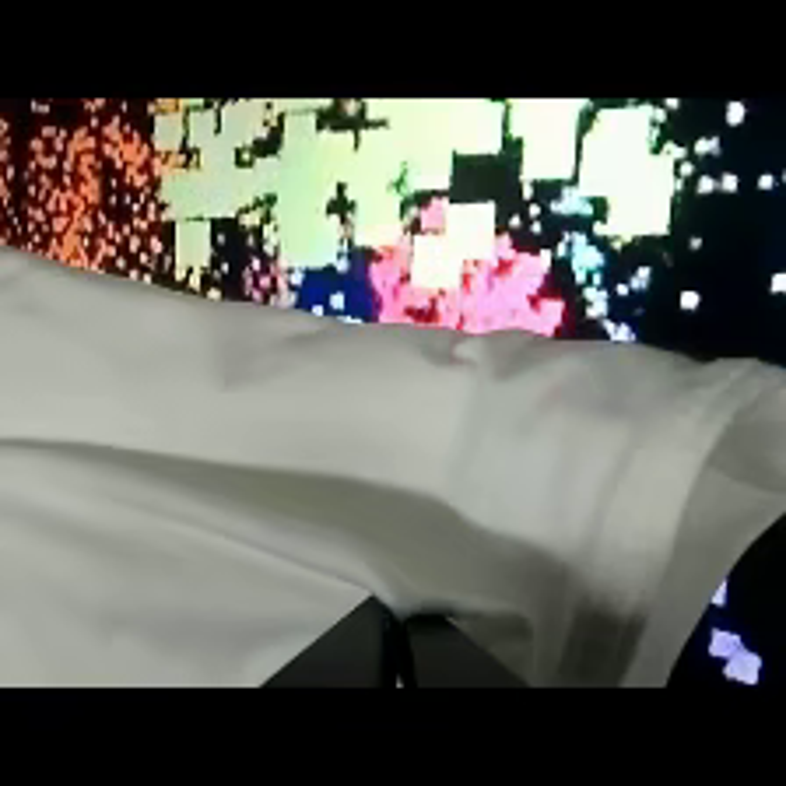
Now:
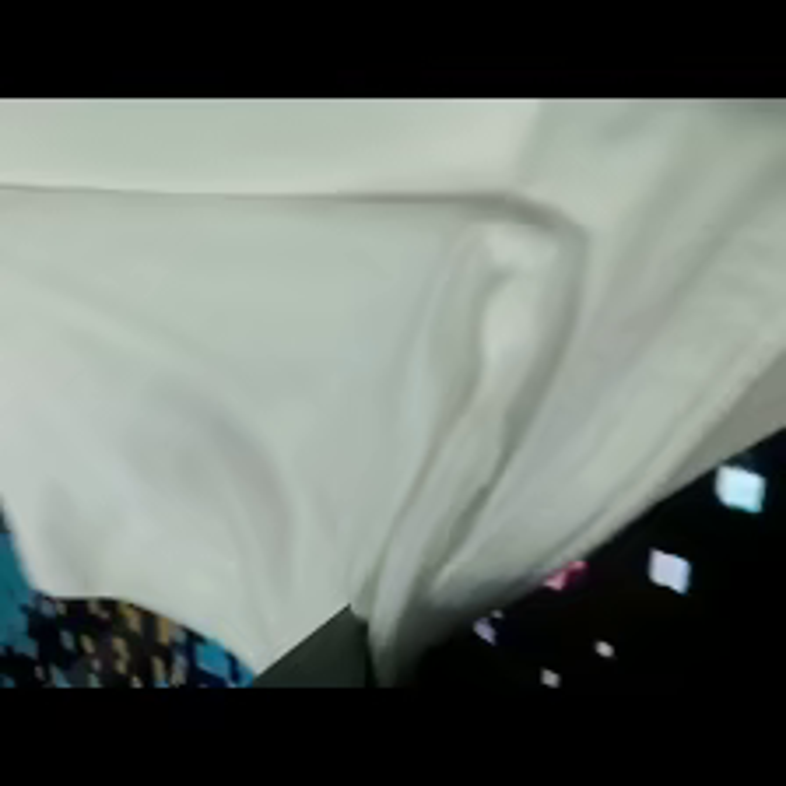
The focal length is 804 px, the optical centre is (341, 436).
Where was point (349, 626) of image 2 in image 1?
on the gripper
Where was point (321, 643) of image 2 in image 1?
on the gripper
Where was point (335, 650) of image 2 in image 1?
on the gripper
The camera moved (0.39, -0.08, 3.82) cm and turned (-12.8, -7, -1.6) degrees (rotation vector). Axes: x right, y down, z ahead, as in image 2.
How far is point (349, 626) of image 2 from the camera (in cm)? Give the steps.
Match in image 1: it moves with the camera, so can't triangulate
Depth ≈ 13.9 cm
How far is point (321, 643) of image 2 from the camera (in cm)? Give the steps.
Match in image 1: it moves with the camera, so can't triangulate
Depth ≈ 13.0 cm
